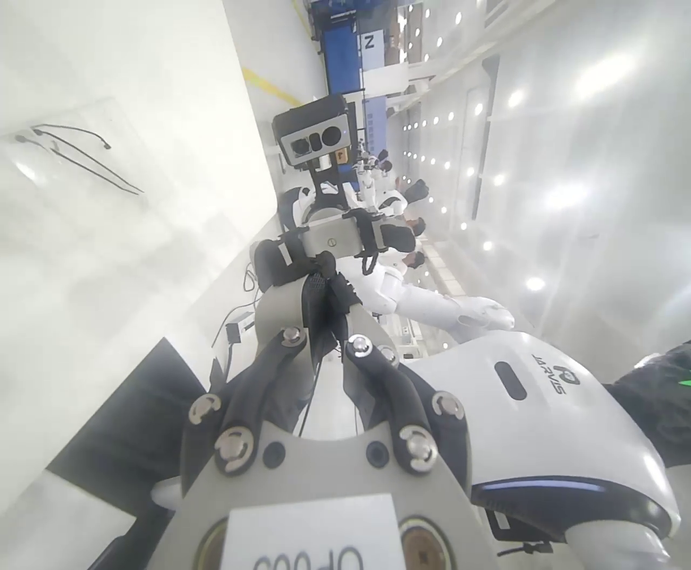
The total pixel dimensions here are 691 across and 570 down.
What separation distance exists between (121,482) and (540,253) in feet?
17.820

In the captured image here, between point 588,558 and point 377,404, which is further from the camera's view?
point 588,558

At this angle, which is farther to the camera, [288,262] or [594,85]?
[594,85]

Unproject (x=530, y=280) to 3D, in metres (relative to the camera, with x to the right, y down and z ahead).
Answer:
(3.532, -0.042, 4.288)

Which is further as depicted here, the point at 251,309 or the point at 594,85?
the point at 594,85

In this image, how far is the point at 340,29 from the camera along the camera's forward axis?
4.546 m

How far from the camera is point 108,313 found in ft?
0.814

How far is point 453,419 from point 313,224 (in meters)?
0.208

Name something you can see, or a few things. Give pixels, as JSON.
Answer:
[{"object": "thin black zip tie", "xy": [309, 400]}]

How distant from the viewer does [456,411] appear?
2.80 inches

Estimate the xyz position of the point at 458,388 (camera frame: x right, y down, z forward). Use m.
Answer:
(0.221, 0.185, 0.424)

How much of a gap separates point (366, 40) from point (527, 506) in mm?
6822

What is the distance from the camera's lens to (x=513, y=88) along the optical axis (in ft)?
14.047

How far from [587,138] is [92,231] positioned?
17.406 feet

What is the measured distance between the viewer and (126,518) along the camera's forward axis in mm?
531

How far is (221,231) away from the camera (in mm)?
452

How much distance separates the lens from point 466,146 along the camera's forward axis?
542.9cm

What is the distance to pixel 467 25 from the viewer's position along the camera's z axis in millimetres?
4733
